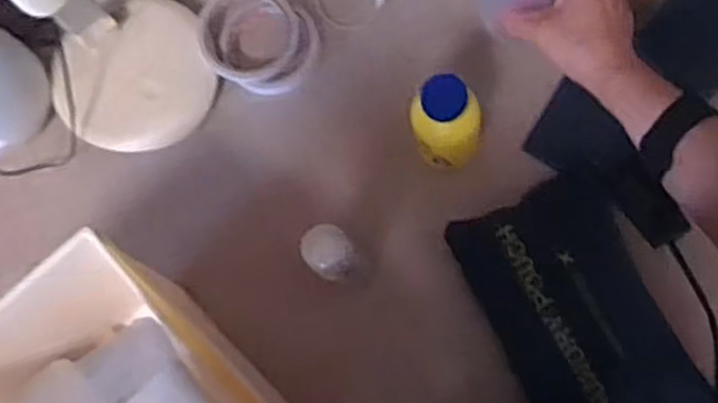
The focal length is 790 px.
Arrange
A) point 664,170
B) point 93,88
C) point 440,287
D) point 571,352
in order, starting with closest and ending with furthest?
point 664,170 < point 571,352 < point 440,287 < point 93,88

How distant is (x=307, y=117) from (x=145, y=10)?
0.182 metres

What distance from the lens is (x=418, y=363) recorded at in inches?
26.71

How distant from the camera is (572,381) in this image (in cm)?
59.4

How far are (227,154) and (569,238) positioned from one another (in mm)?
330

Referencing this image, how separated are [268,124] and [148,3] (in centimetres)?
16.2

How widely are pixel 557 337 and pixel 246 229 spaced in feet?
1.024

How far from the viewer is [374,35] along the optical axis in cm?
74.9

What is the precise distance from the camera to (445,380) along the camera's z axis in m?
0.663

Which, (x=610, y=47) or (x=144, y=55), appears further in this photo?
(x=144, y=55)

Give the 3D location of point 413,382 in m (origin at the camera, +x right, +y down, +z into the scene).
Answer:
(0.047, 0.153, 0.680)

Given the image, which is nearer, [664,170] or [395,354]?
[664,170]

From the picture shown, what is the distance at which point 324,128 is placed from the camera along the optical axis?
743 millimetres

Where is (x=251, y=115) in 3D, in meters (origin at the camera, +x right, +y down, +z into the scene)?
(-0.099, -0.081, 0.751)

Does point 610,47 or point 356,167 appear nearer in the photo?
point 610,47

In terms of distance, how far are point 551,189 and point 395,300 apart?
17.1 cm

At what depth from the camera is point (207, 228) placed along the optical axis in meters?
0.760

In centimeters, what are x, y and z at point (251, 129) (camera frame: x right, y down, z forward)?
(-9.9, -6.8, 75.3)

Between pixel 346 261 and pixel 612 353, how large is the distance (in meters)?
0.213

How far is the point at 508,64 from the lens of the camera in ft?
2.366

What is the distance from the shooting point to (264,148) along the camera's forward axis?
2.472ft

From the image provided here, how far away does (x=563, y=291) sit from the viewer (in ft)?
1.988

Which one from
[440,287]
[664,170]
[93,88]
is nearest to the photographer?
[664,170]
